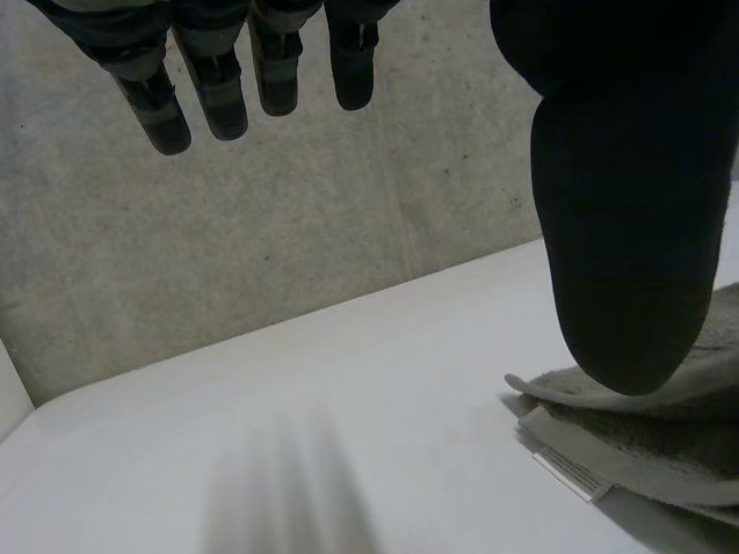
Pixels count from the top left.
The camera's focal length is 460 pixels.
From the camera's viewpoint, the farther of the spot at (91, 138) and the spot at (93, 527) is the spot at (91, 138).
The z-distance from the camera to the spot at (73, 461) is 16 inches.
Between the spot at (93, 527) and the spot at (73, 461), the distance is 5 inches.
